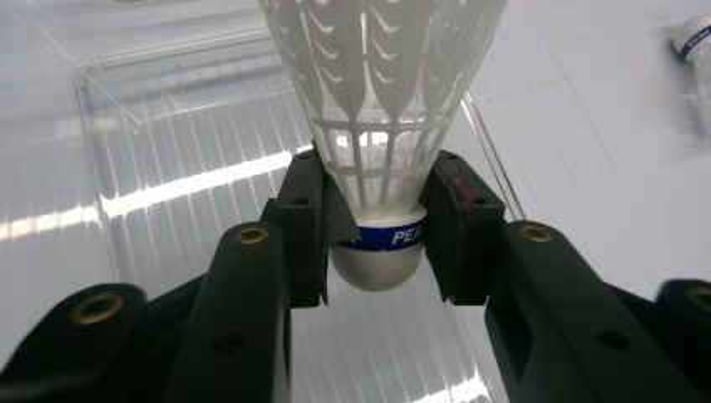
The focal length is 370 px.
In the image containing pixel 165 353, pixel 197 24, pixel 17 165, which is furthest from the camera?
pixel 197 24

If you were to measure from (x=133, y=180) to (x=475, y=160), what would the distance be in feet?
0.599

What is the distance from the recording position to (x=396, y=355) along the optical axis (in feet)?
0.583

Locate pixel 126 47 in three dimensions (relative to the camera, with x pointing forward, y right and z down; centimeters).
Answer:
(19.6, -12.4, -8.4)

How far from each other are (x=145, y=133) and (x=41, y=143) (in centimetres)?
4.7

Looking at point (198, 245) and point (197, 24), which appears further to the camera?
point (197, 24)

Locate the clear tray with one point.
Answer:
(168, 168)

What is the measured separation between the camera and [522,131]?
0.725 feet

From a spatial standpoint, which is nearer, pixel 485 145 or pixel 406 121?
pixel 406 121

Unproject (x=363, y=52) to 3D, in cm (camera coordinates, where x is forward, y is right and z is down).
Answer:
(6.4, 0.1, -2.6)

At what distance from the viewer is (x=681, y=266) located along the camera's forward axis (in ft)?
0.705

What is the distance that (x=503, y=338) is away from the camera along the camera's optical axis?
7.5 cm

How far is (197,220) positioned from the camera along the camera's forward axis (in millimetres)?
179

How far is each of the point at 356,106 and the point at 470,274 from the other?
0.046m

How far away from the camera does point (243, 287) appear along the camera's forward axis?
0.062 meters

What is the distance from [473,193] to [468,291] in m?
0.023

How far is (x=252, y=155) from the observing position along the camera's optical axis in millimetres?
192

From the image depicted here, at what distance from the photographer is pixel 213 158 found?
0.188 m

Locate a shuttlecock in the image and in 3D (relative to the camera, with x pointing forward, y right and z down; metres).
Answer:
(378, 126), at (0.073, 0.004, -0.015)
